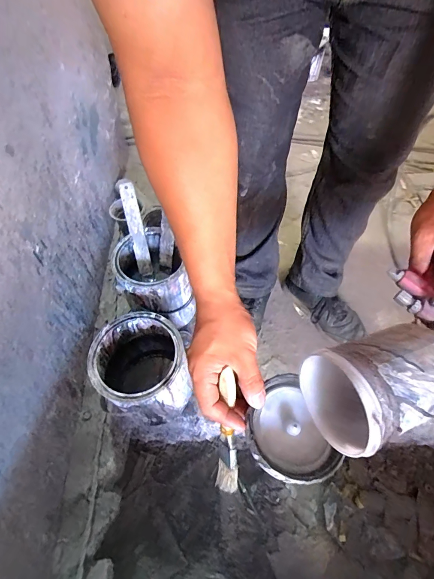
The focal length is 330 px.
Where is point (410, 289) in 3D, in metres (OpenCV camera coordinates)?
(0.222, 0.000, 0.375)

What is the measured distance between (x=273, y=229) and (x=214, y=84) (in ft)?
1.395

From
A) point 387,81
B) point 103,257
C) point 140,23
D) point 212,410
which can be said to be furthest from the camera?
point 103,257

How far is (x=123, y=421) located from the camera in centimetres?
70.6

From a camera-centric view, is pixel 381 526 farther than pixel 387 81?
Yes

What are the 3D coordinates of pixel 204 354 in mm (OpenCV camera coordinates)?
(-12, 61, 311)

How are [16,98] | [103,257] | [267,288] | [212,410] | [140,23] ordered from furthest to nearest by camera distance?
[103,257]
[267,288]
[16,98]
[212,410]
[140,23]

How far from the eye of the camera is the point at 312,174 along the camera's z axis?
1242 millimetres

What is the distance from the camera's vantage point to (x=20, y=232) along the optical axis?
51.8 centimetres

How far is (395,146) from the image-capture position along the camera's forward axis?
0.515 meters

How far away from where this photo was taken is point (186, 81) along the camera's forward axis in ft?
0.904

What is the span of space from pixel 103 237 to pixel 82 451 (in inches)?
21.72

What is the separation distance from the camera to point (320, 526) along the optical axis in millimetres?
792

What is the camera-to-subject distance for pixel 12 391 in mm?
473

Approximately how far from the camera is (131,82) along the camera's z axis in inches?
11.32

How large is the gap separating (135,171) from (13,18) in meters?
0.672

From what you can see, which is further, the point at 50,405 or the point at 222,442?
the point at 50,405

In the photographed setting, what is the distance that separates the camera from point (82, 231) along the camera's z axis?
781mm

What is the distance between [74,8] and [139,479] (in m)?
1.174

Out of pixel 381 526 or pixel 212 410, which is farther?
pixel 381 526

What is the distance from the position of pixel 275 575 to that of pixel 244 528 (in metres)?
0.106

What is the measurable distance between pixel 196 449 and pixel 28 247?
0.653 metres

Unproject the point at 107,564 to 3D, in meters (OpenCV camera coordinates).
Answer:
(-0.205, 0.515, 0.613)
